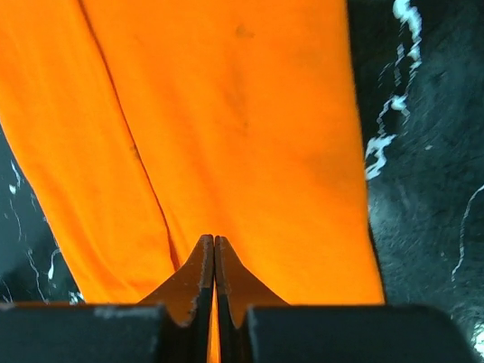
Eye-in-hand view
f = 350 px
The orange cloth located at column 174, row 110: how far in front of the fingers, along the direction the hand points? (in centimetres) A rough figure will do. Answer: 7cm
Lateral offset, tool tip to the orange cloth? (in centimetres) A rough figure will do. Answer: left: 2cm
